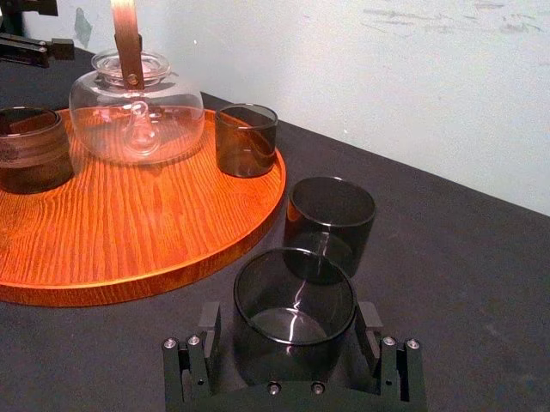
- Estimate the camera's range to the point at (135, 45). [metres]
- I'd say 0.292 metres.
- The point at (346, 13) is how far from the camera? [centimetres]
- About 39.6 centimetres.
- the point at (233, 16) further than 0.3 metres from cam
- yes
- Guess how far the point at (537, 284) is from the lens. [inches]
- Close to 10.8 inches.
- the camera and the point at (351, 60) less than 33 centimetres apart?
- no
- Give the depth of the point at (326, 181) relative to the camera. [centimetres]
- Somewhere near 27.4 centimetres.
